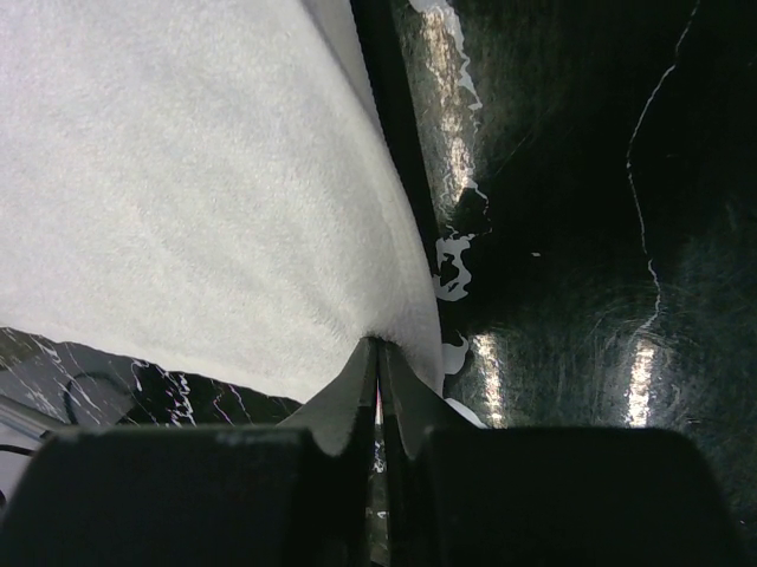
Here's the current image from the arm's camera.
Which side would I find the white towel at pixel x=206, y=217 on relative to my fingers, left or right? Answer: I'd say left.
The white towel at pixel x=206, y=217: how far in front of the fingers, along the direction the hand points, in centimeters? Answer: 2.9 cm ahead.
